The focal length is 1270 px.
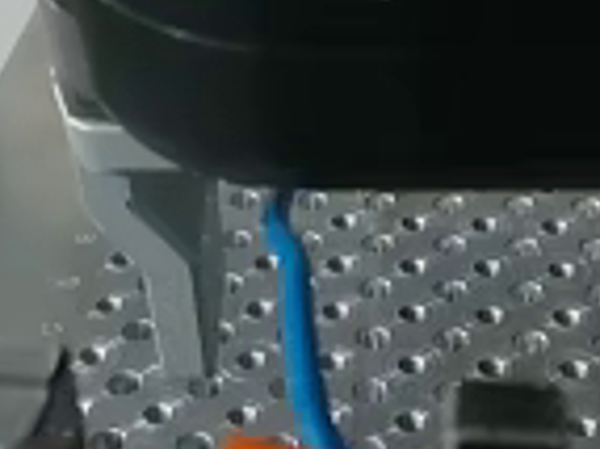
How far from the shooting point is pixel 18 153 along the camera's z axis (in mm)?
401

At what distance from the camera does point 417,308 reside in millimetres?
334

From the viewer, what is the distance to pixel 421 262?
1.148 feet

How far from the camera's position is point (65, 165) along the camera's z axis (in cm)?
39.5

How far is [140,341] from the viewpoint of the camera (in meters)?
0.33

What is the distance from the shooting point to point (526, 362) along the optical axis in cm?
31.4

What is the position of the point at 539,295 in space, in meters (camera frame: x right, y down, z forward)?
(0.064, 0.019, 0.339)

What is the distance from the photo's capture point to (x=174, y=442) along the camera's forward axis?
0.30 meters

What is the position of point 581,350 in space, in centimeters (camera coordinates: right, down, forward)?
(7.1, 3.2, 31.7)

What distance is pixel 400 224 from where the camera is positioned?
364mm

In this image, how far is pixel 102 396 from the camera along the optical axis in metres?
0.31
